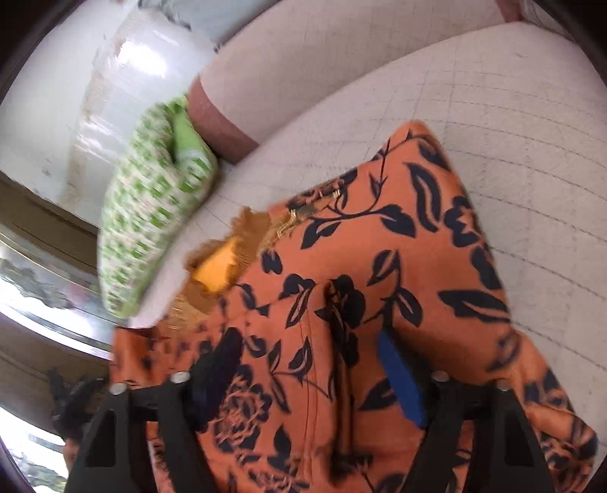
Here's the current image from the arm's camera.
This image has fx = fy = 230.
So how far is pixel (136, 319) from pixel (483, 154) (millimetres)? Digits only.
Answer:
653
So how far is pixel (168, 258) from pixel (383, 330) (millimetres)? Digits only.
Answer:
415
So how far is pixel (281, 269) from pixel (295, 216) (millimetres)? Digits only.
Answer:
47
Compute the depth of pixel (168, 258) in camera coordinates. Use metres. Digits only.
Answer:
0.387
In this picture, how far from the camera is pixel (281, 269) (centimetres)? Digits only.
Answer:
15.4
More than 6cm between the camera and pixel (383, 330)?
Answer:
Yes.
